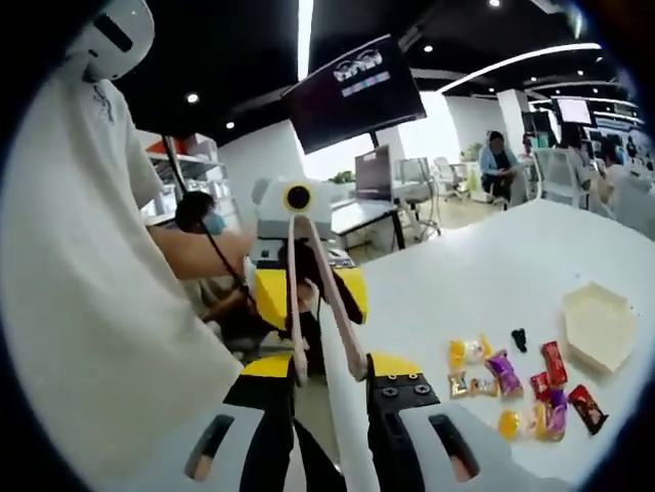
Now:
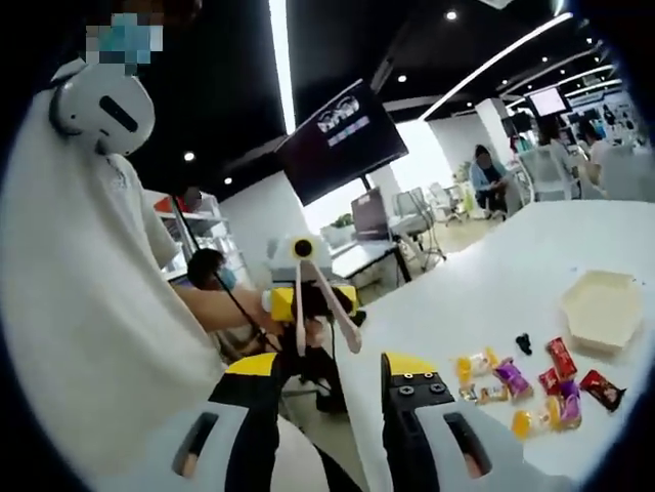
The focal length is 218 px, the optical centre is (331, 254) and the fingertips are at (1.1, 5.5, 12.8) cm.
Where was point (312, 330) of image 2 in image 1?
[302, 296]
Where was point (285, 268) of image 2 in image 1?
[275, 220]
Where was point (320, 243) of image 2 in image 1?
[319, 192]
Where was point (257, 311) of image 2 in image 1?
[240, 262]
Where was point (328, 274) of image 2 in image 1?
[322, 231]
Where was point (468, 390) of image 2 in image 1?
[458, 377]
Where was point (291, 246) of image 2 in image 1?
[284, 192]
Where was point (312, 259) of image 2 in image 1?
[308, 213]
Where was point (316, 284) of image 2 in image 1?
[309, 244]
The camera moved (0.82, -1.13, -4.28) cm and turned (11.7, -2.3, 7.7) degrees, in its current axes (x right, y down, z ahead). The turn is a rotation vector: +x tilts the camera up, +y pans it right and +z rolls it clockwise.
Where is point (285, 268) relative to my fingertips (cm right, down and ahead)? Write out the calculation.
In image 1: (275, 220)
Lens distortion: small
Corrected for the turn = (275, 220) rotated by (-11.7, 2.3, -7.7) degrees = (284, 272)
Parallax in y = 272 - 268 = 4 px, too small to triangulate
Depth by eye ≈ 26.3 cm
Right of the camera ≈ -5.7 cm
Down from the camera ≈ 1.7 cm
From the fingertips = (right, down, depth) - fingertips = (-5.7, 1.7, 26.3) - (1.1, 5.5, 12.8) = (-6.8, -3.8, 13.5) cm
Between the fingers? no
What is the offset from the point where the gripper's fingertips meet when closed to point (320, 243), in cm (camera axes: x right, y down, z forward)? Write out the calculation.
In image 1: (319, 192)
Lens distortion: too large to triangulate
Depth by eye ≈ 27.5 cm
Right of the camera = (x - centre x) * depth / focal length = (320 - 331) * 27.5 / 218 = -1.4 cm
Down from the camera = (y - centre y) * depth / focal length = (243 - 254) * 27.5 / 218 = -1.4 cm
From the fingertips = (right, down, depth) - fingertips = (-1.4, -1.4, 27.5) - (1.1, 5.5, 12.8) = (-2.5, -6.9, 14.7) cm
Between the fingers? no
